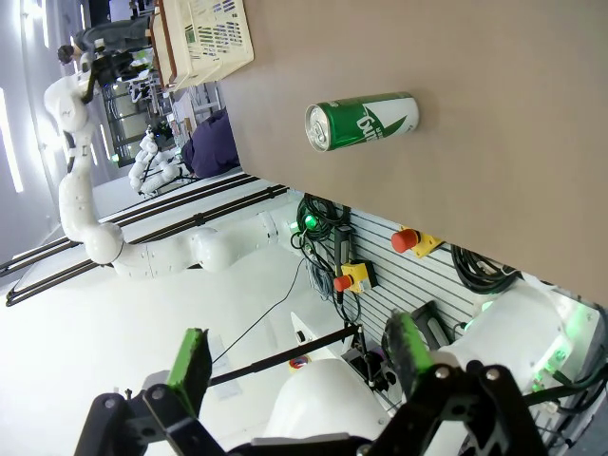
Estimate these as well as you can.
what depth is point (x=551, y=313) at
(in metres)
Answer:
0.40 m.
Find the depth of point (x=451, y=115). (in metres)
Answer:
0.34 m.
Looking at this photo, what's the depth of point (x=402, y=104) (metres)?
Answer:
0.37 m.
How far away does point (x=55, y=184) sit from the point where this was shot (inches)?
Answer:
140 in.
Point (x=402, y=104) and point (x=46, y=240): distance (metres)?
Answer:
3.90 m.
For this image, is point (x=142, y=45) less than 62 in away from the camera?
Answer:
No.
